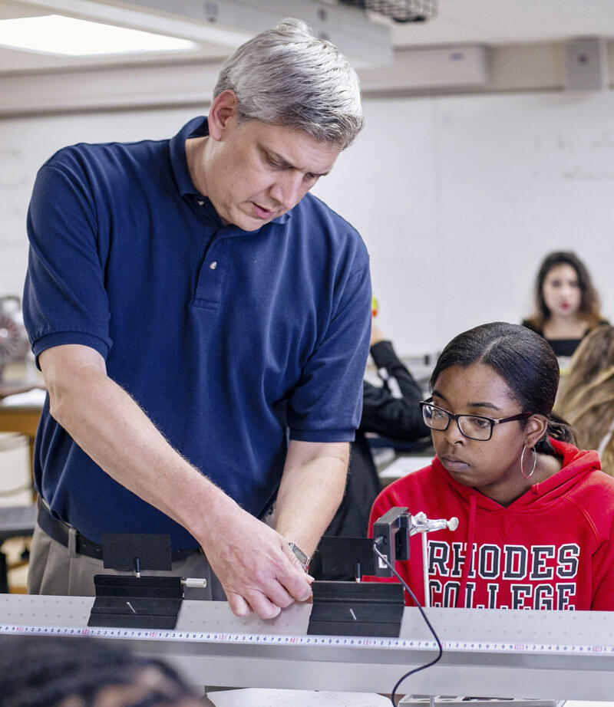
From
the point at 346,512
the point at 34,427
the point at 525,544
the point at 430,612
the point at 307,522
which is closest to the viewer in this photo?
the point at 430,612

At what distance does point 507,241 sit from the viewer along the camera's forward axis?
514cm

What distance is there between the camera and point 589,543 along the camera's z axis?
1578 mm

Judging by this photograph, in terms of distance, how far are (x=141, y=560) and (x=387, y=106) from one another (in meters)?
4.48

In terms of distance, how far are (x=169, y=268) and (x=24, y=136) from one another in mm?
4675

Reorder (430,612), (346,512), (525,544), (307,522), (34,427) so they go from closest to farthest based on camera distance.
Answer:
(430,612) → (307,522) → (525,544) → (346,512) → (34,427)

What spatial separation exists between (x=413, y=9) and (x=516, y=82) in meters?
1.29

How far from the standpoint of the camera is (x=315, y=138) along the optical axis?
48.4 inches

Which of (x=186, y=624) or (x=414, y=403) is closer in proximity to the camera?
(x=186, y=624)

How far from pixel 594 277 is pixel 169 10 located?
3.16 m

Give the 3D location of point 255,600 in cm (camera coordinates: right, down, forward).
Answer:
(-6, 29, 108)

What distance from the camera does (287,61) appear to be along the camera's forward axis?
1.22 metres

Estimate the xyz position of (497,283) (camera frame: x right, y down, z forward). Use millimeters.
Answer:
(1072, -395, 5184)

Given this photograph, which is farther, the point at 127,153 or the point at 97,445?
the point at 127,153

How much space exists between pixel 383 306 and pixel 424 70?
4.38ft

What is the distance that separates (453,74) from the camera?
5.03m

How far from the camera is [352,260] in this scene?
1484 millimetres

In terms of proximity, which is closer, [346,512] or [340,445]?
[340,445]

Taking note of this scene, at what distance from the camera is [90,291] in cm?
128

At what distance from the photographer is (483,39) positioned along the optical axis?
4949mm

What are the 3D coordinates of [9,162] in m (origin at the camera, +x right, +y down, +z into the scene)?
(-1.82, -1.17, 5.65)

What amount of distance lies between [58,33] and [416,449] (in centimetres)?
200

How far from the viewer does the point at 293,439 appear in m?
1.47
